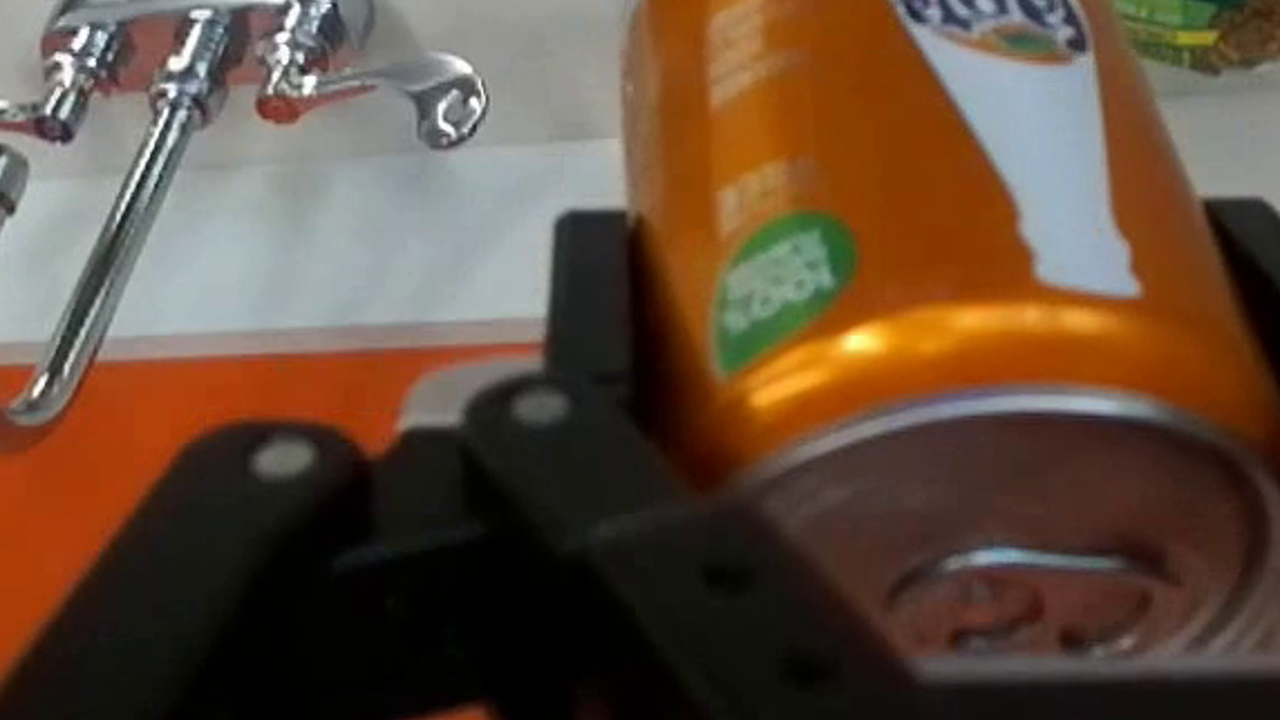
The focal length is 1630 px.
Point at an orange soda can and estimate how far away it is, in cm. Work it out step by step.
Position in the image: (958, 117)
Opposite edges: (655, 361), (1171, 145)
Size in the image = √((1171 − 655)² + (361 − 145)²) = 559 px
Actual size ≈ 5.2 cm
Distance = focal length × actual size ÷ size in the image = 1630 × 5.2 ÷ 559 = 15.2 cm
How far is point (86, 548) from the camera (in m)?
0.667
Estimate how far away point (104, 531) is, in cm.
67.1
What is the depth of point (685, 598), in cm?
9.2
